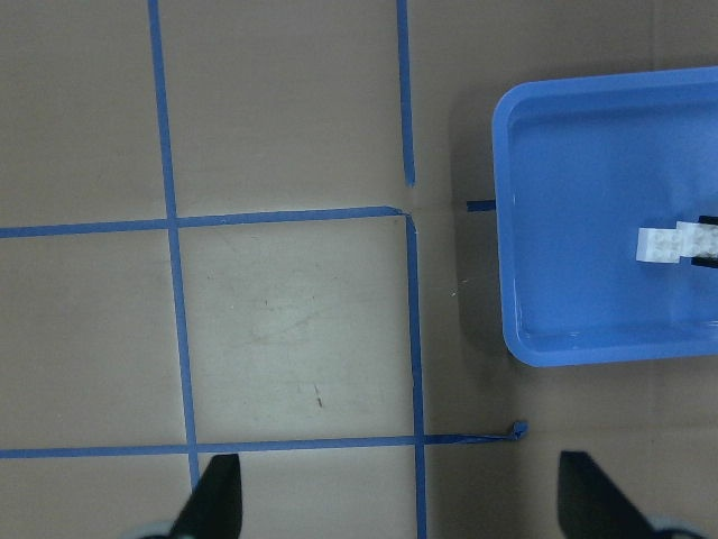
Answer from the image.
The sideways and vertical offset from the gripper's axis to the white blocks at column 674, row 243 is 28.3 cm to the right and 4.6 cm up.
The vertical component of the blue tray at column 585, row 225's offset from the gripper axis, in the wrist image, is 6.3 cm up.
The axial distance from the jaws to the white blocks at column 674, row 243 is 34.4 cm.
Depth-wise, along the approach, the blue tray at column 585, row 225 lies in front of the fingers by 36.6 cm.
